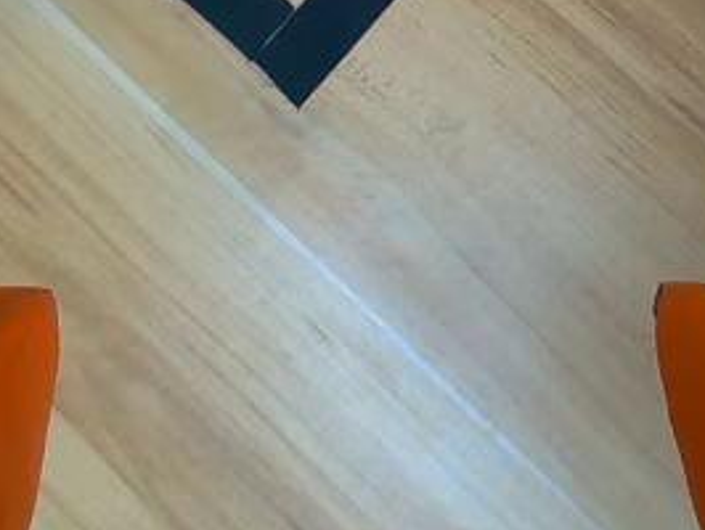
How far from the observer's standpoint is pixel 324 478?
0.979 feet

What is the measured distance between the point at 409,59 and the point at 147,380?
0.122 m

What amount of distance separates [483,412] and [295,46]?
0.116 m

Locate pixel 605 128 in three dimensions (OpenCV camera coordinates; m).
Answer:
(0.067, -0.036, 0.278)

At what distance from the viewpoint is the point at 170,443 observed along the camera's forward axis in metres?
0.309

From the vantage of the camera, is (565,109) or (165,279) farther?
(165,279)

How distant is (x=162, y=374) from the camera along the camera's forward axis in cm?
30.9

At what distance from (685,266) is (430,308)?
0.224 ft

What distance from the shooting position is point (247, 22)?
29.9 centimetres

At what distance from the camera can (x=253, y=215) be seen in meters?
0.301

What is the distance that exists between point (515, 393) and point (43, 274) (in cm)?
14.7

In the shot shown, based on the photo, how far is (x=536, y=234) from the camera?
283 millimetres

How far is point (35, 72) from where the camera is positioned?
12.42 inches

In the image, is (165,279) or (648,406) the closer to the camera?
(648,406)

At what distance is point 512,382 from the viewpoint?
28.6 cm

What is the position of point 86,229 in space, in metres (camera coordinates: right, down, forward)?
(-0.081, -0.011, 0.313)

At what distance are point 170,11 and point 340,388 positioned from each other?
0.396 feet

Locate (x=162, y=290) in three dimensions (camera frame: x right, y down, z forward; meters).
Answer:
(-0.056, 0.007, 0.308)

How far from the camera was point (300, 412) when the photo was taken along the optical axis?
300 millimetres

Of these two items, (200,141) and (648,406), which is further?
(200,141)

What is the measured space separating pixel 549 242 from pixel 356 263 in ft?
0.176
